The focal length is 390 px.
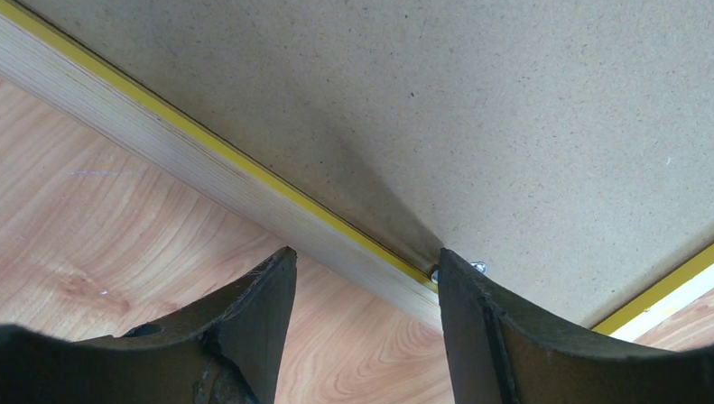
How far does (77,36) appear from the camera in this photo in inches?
4.41

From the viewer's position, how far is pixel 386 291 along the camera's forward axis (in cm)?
16.9

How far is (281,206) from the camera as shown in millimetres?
142

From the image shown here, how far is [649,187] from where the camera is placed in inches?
5.97

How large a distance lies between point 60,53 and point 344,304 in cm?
13.1

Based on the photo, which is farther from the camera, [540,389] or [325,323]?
[325,323]

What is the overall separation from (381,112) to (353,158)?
0.062ft

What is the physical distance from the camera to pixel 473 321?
3.78 inches

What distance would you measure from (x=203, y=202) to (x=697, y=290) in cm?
23.2

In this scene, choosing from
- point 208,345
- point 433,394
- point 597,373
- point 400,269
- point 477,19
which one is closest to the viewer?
point 597,373

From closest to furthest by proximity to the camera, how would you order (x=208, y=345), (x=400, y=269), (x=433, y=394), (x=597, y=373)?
1. (x=597, y=373)
2. (x=208, y=345)
3. (x=400, y=269)
4. (x=433, y=394)

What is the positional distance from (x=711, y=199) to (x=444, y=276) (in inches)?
4.93

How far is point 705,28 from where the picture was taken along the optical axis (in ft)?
0.404

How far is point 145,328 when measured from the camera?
0.075m

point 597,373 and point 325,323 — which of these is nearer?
point 597,373

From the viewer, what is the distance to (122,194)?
0.136 m

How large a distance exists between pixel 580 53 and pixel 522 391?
0.354ft

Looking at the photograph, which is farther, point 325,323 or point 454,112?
point 325,323

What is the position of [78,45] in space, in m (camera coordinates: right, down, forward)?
(-0.079, -0.045, 0.114)

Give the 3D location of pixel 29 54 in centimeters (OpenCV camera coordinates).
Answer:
(-9.1, -4.1, 11.0)

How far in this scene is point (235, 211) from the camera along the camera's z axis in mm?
143

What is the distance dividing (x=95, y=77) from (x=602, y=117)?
0.536ft

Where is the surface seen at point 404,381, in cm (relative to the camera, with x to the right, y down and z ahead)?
(2.5, 9.5, 20.4)
